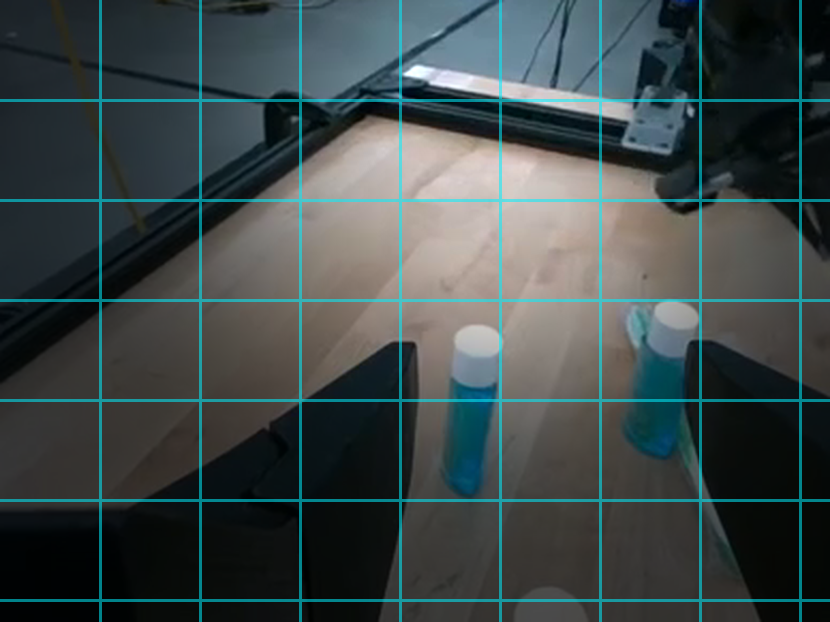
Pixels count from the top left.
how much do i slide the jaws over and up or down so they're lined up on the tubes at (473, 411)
left 1.6 cm; down 13.1 cm
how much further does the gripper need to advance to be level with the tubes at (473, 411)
18.6 cm
